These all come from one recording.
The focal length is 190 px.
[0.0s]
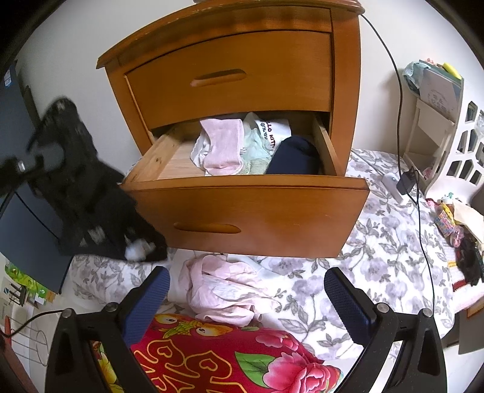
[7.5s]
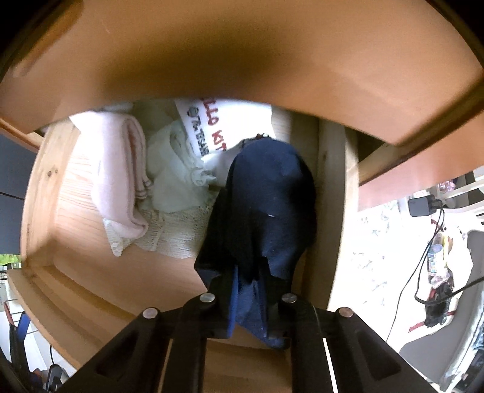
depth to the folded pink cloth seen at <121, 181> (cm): 12.7
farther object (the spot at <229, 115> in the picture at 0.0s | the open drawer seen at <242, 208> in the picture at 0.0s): spot at <229, 115> in the picture at 0.0s
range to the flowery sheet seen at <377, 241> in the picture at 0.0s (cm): 37.9
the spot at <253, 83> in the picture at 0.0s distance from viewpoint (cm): 25.7
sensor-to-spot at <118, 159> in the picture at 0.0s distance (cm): 93.8
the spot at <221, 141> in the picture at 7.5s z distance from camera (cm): 15.9
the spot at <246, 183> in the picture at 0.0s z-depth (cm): 17.9
